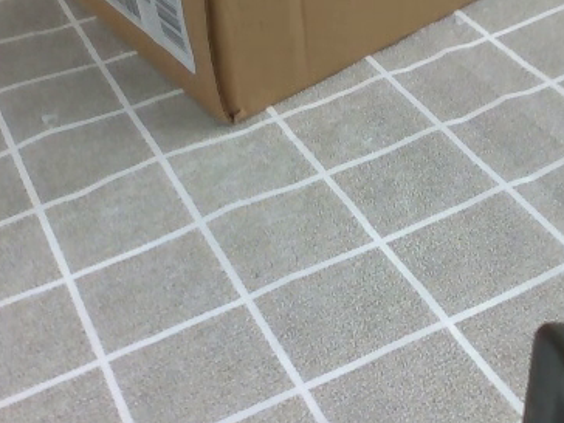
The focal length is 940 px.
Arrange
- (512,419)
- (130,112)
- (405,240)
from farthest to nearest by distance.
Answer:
1. (130,112)
2. (405,240)
3. (512,419)

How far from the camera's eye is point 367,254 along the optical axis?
0.30 meters

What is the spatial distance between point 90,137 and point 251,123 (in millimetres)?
62

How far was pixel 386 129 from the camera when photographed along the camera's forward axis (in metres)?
0.34

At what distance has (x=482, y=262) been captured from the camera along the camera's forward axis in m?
0.29

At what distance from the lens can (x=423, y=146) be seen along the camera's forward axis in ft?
1.10

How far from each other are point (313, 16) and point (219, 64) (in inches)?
1.57

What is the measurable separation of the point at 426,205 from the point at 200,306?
8.3 centimetres

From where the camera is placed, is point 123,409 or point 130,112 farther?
point 130,112

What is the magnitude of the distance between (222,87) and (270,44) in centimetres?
2.4

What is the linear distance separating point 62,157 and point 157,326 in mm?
95

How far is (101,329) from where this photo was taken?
0.950 ft

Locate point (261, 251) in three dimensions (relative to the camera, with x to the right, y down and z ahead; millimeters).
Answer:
(-7, 13, 305)

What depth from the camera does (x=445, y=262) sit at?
0.29 m

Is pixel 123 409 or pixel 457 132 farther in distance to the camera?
pixel 457 132

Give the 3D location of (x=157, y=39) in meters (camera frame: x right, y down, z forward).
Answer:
(-0.049, -0.068, 0.369)

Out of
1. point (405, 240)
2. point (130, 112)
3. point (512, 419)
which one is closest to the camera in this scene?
point (512, 419)

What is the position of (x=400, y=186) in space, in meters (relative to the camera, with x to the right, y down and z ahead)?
(0.040, -0.008, 0.322)

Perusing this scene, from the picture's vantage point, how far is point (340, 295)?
0.951ft

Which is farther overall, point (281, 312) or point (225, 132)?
point (225, 132)

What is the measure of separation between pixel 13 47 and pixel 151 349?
189 millimetres

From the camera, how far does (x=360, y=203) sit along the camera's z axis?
1.042 ft

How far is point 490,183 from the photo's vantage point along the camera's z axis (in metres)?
0.32
